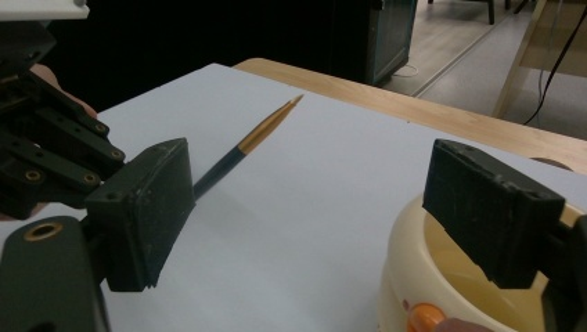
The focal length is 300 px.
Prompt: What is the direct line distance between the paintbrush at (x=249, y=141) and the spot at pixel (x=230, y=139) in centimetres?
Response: 25.0 centimetres.

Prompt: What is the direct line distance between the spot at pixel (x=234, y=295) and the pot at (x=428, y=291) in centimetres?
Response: 15.1 centimetres.

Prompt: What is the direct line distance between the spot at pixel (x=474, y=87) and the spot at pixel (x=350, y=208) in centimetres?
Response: 190.0 centimetres.

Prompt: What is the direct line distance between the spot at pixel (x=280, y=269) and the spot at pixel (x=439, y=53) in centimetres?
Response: 245.4 centimetres.

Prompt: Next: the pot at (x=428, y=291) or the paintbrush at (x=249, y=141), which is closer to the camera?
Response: The pot.

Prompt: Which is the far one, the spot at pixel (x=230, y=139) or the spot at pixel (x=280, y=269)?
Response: The spot at pixel (x=230, y=139).

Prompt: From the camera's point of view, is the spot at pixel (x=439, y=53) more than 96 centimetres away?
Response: Yes.

